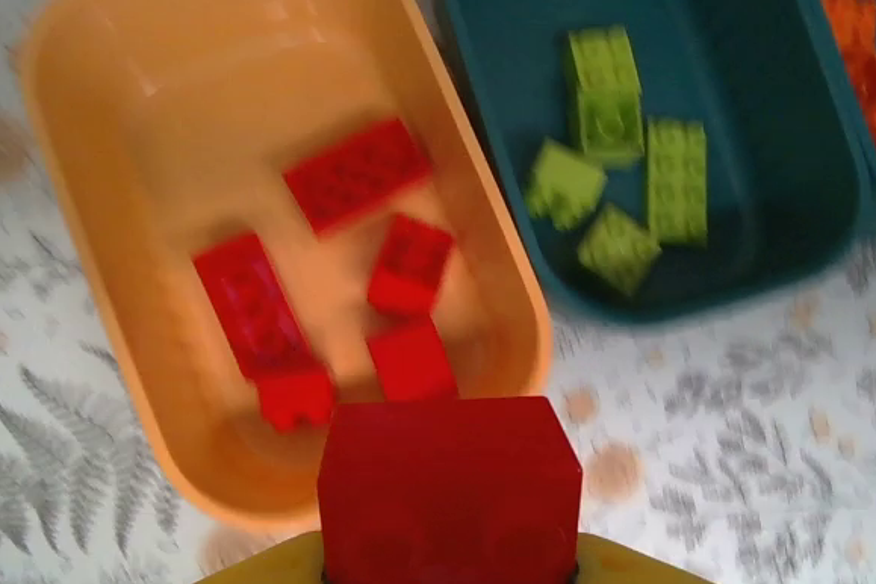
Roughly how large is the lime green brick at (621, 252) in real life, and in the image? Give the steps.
Real span ≈ 3.6 cm
Opposite edges: (590, 230), (648, 271)
Span in the image = √((648 − 590)² + (271 − 230)²) = 71 px
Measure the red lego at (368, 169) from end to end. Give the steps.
Real span ≈ 6.3 cm
Opposite edges: (300, 206), (415, 145)
Span in the image = √((415 − 300)² + (206 − 145)²) = 130 px
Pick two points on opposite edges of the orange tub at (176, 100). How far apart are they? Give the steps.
Real span ≈ 16.3 cm
Opposite edges: (94, 295), (476, 143)
Span in the image = √((476 − 94)² + (295 − 143)²) = 411 px
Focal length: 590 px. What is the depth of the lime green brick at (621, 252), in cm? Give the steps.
Depth = focal length × real span / span in the image = 590 × 3.6 / 71 = 29.9 cm
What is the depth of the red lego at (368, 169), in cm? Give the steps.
Depth = focal length × real span / span in the image = 590 × 6.3 / 130 = 28.6 cm
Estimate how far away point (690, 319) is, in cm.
24.6
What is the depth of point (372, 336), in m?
0.266
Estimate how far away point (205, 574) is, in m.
0.279
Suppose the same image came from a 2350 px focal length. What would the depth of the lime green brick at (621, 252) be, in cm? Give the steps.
Depth = focal length × real span / span in the image = 2350 × 3.6 / 71 = 119.2 cm
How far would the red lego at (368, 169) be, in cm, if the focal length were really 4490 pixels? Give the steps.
Depth = focal length × real span / span in the image = 4490 × 6.3 / 130 = 217.6 cm
